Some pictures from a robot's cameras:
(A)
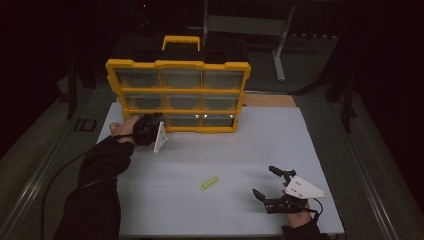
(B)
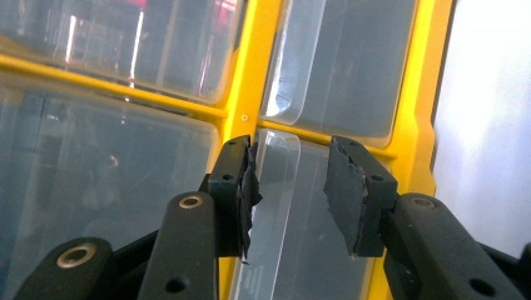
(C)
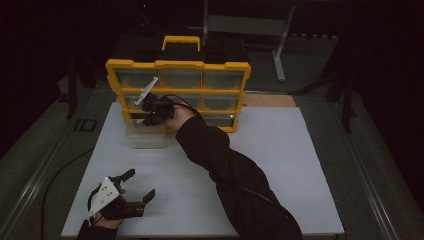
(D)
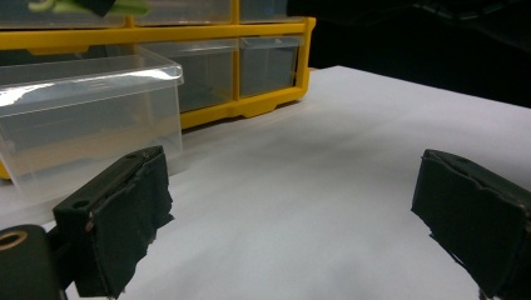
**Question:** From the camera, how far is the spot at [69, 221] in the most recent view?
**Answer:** 62mm

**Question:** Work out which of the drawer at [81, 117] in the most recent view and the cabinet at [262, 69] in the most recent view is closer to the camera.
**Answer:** the drawer

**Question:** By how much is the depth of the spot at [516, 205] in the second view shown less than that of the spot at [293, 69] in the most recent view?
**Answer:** 310mm

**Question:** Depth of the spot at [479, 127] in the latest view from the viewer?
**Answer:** 386mm

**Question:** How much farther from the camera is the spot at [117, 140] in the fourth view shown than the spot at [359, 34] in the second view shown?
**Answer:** 70mm

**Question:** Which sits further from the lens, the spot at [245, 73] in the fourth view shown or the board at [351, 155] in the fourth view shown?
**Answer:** the spot at [245, 73] in the fourth view shown

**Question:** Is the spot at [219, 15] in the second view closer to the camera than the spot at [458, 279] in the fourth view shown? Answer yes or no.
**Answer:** yes

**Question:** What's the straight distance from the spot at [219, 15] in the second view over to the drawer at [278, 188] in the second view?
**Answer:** 71mm

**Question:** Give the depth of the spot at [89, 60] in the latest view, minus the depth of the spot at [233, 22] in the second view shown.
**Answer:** 126mm

